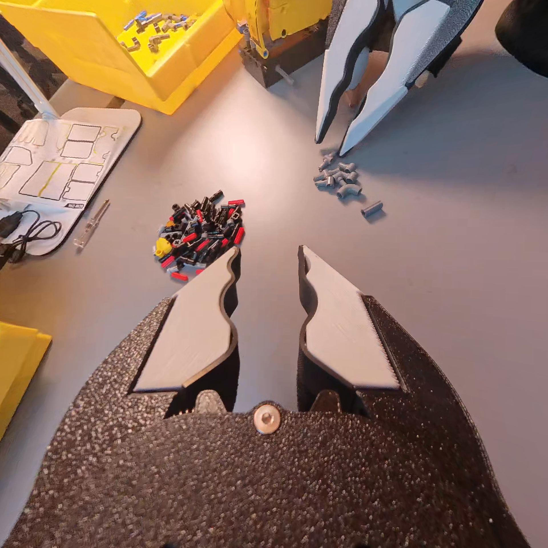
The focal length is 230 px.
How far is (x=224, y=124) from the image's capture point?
0.273 m

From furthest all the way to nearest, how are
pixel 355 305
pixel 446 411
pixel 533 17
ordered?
pixel 533 17
pixel 355 305
pixel 446 411

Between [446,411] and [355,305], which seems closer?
[446,411]

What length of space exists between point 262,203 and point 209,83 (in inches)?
8.62

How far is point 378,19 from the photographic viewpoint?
0.167m

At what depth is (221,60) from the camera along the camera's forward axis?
31.7cm

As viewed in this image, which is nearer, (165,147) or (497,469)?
(497,469)

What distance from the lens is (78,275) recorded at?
0.787 feet

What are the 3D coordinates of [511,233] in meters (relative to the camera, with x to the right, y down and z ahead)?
(0.169, -0.029, 0.164)

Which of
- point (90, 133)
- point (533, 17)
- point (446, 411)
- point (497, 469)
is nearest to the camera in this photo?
point (446, 411)

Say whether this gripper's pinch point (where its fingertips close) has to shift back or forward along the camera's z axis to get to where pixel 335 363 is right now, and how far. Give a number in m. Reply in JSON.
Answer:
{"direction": "back", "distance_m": 0.084}

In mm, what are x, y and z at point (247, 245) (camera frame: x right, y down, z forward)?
(-24, -26, 209)

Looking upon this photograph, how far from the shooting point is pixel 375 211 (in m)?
0.191

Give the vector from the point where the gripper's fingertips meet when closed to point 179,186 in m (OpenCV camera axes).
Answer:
(-0.104, -0.082, 0.101)

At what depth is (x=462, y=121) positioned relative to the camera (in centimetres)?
20.4

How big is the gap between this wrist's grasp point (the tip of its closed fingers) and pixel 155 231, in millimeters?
153

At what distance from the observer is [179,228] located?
0.735 ft

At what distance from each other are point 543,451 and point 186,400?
0.619 ft

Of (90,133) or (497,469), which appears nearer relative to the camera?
(497,469)

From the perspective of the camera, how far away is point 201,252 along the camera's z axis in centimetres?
21.1

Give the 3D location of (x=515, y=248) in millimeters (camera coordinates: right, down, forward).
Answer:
(168, -18, 160)

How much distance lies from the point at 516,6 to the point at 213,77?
32.3 cm

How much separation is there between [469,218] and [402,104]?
0.137 meters

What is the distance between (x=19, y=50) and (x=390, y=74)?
2579 millimetres

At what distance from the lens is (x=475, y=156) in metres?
0.190

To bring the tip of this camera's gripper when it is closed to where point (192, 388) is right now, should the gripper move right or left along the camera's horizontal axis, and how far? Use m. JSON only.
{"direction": "left", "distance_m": 0.022}

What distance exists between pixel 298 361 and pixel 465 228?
159 mm
